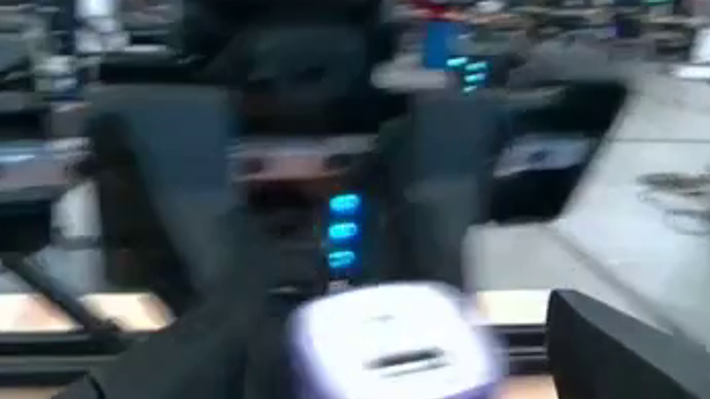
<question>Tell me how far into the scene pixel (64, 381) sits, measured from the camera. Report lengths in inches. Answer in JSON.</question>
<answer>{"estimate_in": 24.4}</answer>
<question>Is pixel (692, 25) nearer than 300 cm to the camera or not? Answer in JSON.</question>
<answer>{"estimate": false}</answer>
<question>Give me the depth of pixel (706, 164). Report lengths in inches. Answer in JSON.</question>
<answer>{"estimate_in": 182.3}</answer>
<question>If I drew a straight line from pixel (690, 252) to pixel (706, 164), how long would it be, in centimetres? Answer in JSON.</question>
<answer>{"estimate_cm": 152.0}</answer>
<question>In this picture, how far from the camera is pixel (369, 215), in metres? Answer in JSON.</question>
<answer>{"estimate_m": 0.188}</answer>
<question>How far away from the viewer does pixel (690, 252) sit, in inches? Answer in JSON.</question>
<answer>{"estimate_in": 133.8}</answer>
